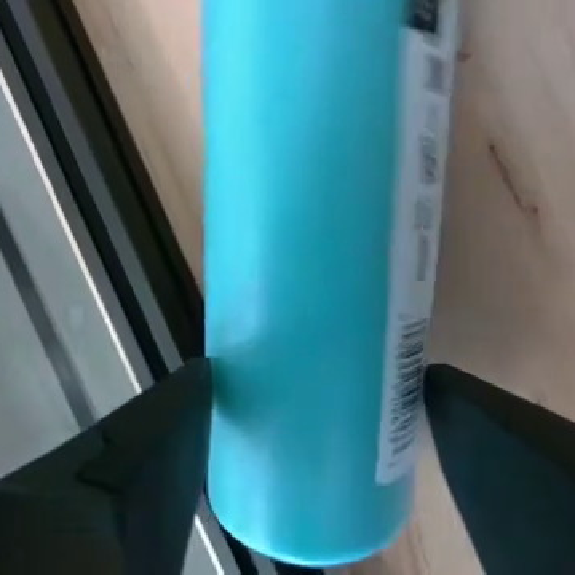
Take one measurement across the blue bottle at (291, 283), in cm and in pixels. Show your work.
Actual size ≈ 4.3 cm
Opposite edges: (205, 283), (432, 283)
Apparent size = 432 - 205 = 227 px
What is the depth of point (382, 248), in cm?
8.9
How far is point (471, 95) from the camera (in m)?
0.112
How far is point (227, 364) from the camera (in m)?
0.098
